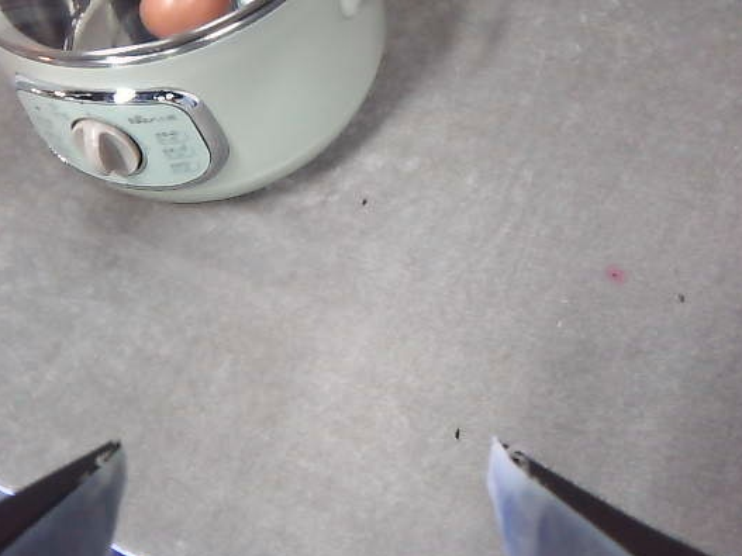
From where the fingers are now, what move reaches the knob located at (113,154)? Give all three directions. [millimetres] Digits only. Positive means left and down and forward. [114, -39, 252]
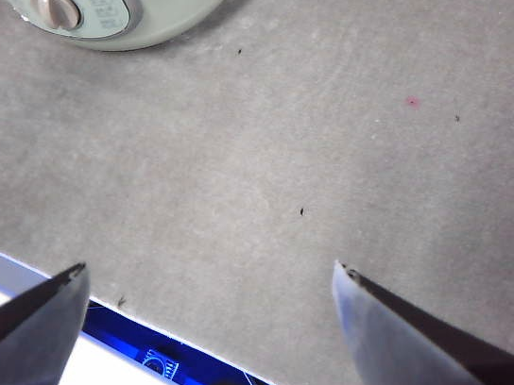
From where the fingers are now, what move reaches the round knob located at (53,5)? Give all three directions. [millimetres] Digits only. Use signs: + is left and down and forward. [125, -87, 238]
